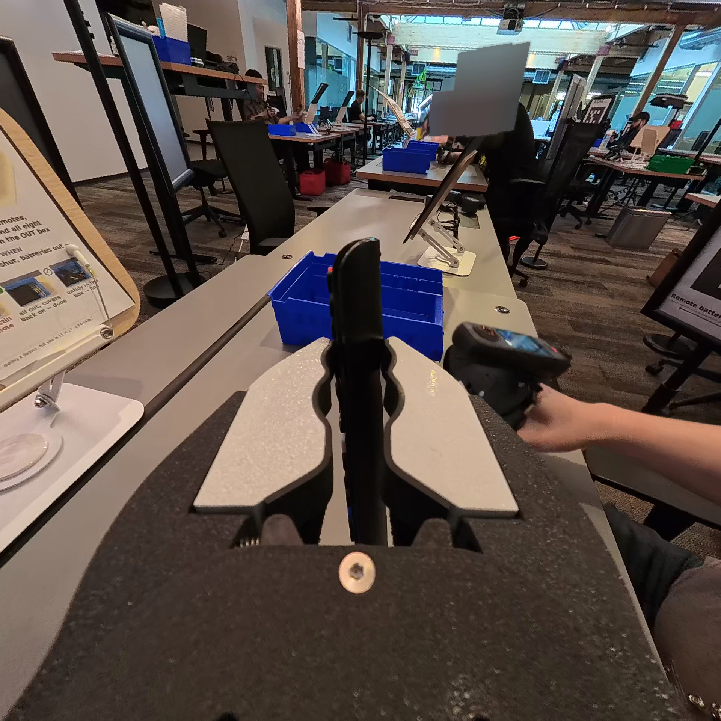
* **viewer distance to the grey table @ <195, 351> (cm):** 52
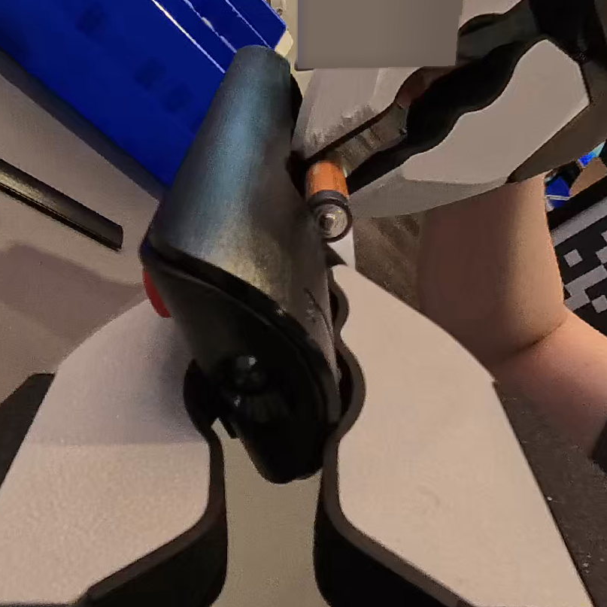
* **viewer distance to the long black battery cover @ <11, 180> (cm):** 33
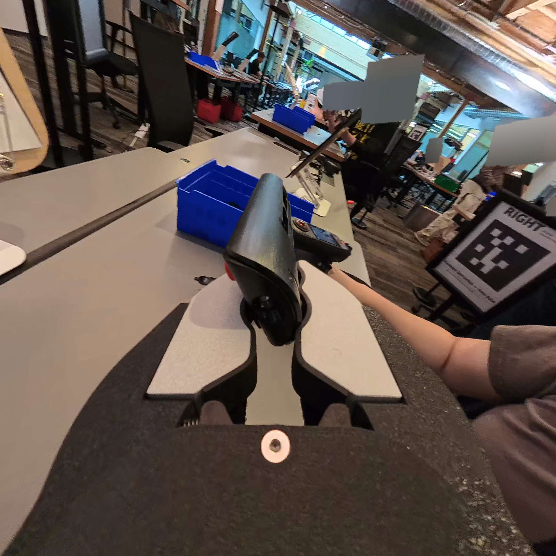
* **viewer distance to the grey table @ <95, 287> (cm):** 33
